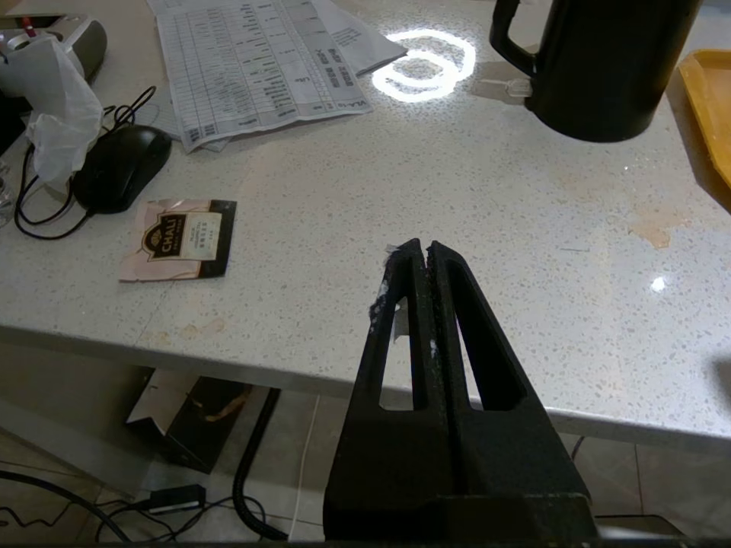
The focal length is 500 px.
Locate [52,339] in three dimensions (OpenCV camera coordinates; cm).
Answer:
(-25.3, 5.4, 40.7)

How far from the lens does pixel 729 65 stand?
577mm

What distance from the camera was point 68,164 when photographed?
0.451 metres

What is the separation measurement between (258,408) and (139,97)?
86.2cm

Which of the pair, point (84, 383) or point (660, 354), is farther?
point (84, 383)

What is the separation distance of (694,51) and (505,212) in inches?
13.95

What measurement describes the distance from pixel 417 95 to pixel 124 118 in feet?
1.052

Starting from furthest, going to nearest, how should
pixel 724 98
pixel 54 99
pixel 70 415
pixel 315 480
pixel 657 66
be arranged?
pixel 315 480
pixel 70 415
pixel 724 98
pixel 54 99
pixel 657 66

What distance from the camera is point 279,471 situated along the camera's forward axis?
1147mm

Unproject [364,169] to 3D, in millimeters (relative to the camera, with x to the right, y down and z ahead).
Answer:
(0, -104, 496)

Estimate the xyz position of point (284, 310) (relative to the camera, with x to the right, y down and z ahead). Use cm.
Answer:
(-6.4, 3.0, 40.0)

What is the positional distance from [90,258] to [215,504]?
85.5 centimetres

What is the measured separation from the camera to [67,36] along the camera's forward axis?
0.559 m

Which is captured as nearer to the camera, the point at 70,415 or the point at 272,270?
the point at 272,270

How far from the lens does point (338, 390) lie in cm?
37.4

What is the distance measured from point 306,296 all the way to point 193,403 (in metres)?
0.720

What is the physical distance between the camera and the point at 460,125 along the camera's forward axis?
53.4 cm

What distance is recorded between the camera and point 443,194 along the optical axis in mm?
473

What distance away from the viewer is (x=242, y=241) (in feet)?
1.456

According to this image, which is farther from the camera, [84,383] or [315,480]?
[315,480]

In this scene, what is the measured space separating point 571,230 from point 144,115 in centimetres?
45.8

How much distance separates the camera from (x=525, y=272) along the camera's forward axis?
416 mm

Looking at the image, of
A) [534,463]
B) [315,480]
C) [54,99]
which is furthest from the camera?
[315,480]
